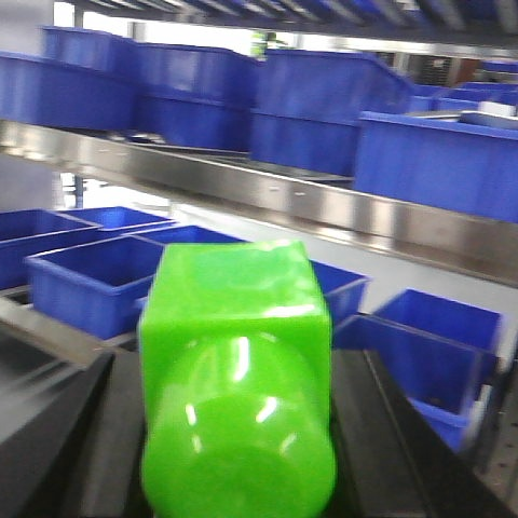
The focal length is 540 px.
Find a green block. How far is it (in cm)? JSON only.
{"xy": [220, 313], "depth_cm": 9.0}
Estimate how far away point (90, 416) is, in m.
0.095
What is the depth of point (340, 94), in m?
1.482
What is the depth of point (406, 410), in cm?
9.6
